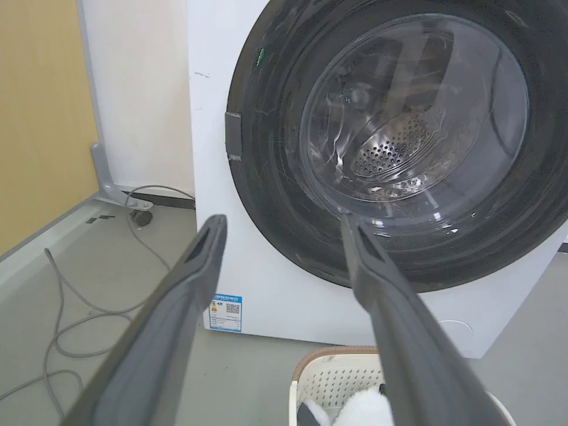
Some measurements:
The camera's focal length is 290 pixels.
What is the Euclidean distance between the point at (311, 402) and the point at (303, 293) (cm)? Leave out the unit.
18.5
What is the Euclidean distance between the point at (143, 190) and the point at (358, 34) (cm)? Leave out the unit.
98.9
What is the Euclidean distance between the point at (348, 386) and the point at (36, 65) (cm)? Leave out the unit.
104.0
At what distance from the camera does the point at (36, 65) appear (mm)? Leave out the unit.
722
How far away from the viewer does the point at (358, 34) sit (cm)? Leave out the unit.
35.1
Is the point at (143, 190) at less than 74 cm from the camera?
Nope
